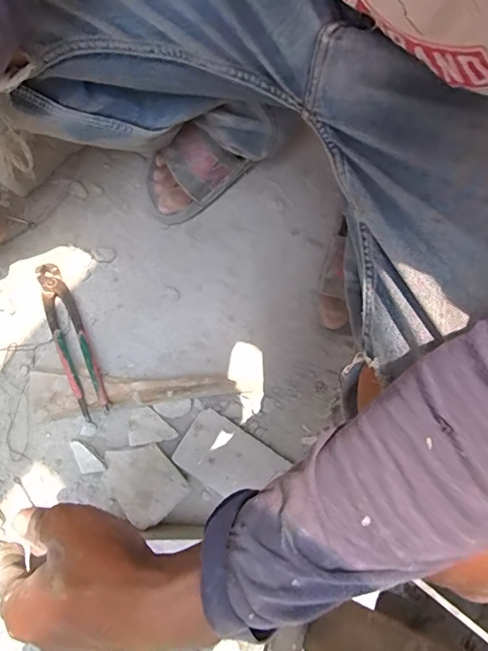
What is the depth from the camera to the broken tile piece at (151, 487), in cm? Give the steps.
Opposite edges: (107, 451), (162, 520)
Actual size parallel to the image plane: about 10.1 cm
Size in the image = sqrt((162 - 107)^2 + (520 - 451)^2) = 88 px
Focal length: about 460 px
Distance = focal length * actual size / size in the image = 460 * 10.1 / 88 = 52.8 cm
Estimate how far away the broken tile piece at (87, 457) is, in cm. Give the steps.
Opposite edges: (77, 440), (91, 474)
Actual size parallel to the image plane: about 4.4 cm
Size in the image = sqrt((91 - 77)^2 + (474 - 440)^2) = 37 px
Distance = focal length * actual size / size in the image = 460 * 4.4 / 37 = 54.7 cm
